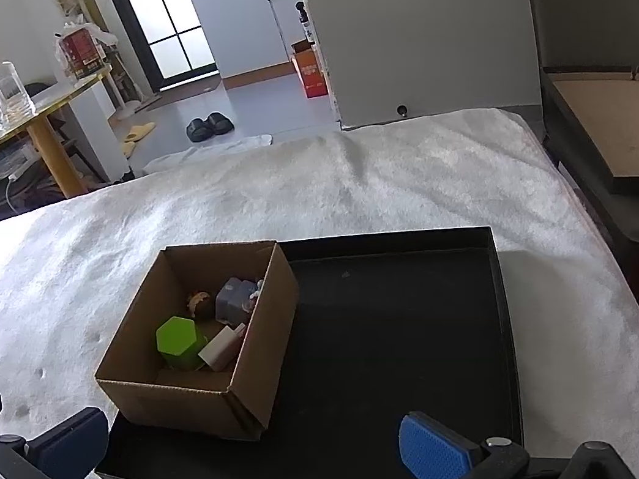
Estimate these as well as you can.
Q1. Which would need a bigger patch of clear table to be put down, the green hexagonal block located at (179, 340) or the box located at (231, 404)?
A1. the box

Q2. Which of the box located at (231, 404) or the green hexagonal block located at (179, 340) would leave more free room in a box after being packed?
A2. the green hexagonal block

